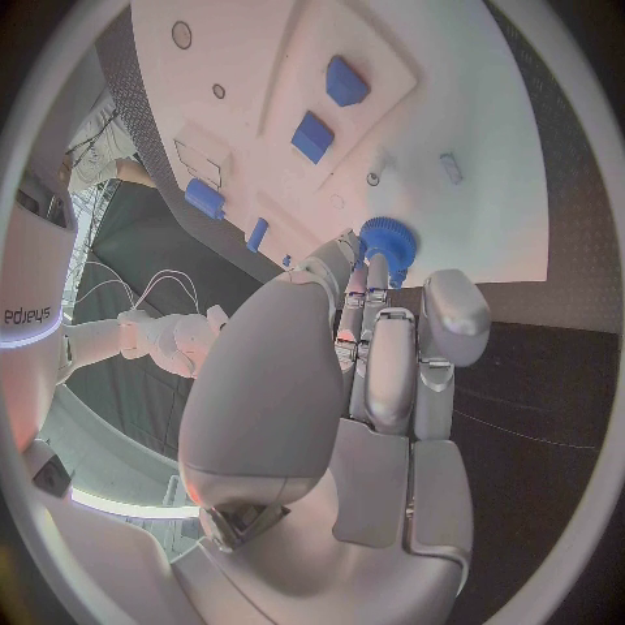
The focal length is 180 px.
camera range to the point at column 205, row 229 (cm): 46
camera range to the point at column 291, row 177 (cm): 15
camera range to the point at column 452, row 228 (cm): 12
camera range to the point at column 404, row 214 (cm): 13
camera range to the point at column 193, row 225 (cm): 48
camera range to the point at column 280, row 206 (cm): 20
the point at column 370, row 212 depth (cm): 15
